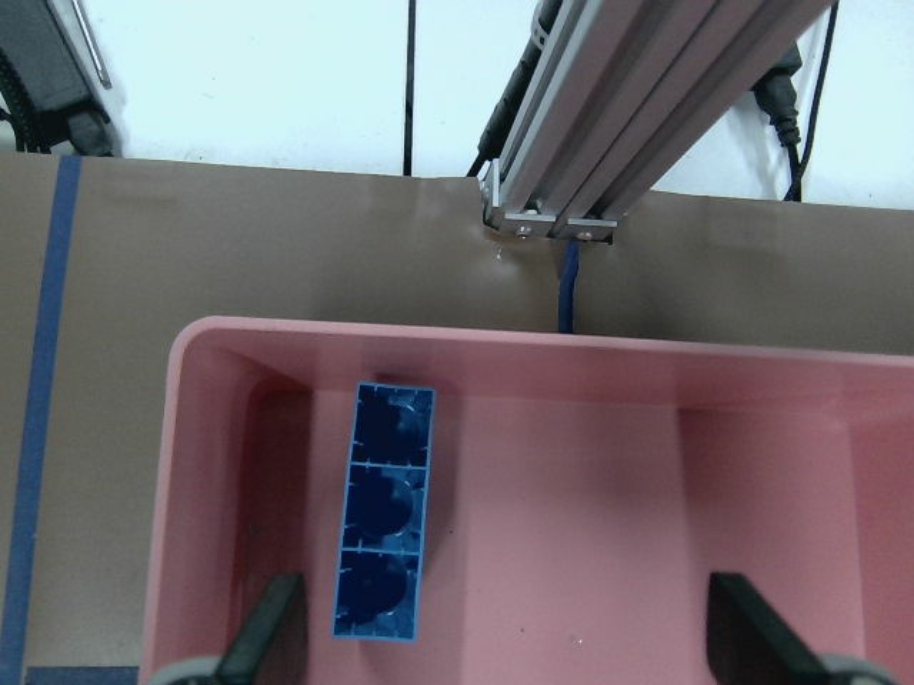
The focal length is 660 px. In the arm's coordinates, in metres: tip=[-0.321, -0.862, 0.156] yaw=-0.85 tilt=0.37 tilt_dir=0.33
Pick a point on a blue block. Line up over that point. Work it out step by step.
Blue block: at (382, 535)
Going straight down, the gripper lands at: (444, 541)
Offset right in the picture ≈ -0.030 m
Offset up in the picture ≈ 0.005 m
Picture right, in the arm's axes = (cos(yaw), sin(yaw)) = (cos(-0.85), sin(-0.85)) = (0.660, -0.751)
Picture up, in the arm's axes = (-sin(yaw), cos(yaw)) = (0.751, 0.660)
Move = offset right × picture right + offset up × picture up = -0.030 × (0.660, -0.751) + 0.005 × (0.751, 0.660) = (-0.016, 0.026) m
New position = tip + move = (-0.321, -0.862) + (-0.016, 0.026) = (-0.337, -0.836) m
Distance to move = √((-0.016)² + 0.026²) = 0.031 m
Lined up to begin with (within 0.02 m)? 0.031 ≥ 0.02, so no
